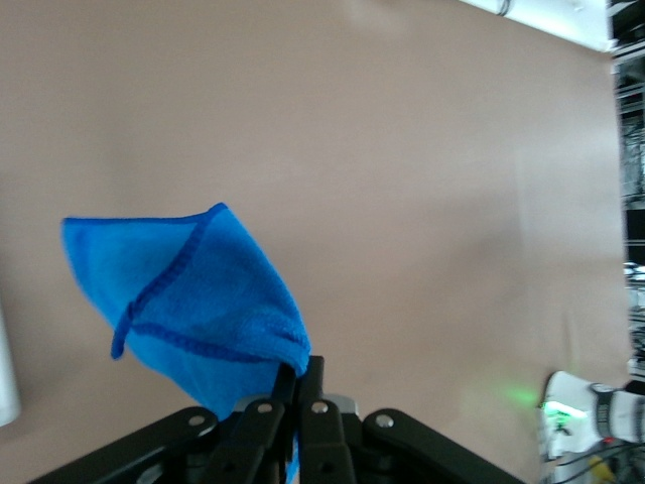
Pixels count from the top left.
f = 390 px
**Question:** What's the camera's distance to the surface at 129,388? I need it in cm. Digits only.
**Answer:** 42.9

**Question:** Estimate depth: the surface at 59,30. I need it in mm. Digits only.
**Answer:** 393

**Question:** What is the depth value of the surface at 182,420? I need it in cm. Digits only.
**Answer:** 11.1

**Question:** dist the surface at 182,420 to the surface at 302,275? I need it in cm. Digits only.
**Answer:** 46.1

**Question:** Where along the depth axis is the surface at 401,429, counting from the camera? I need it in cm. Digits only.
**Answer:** 10.8

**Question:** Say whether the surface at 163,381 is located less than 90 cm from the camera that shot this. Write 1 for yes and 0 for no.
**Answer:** 1

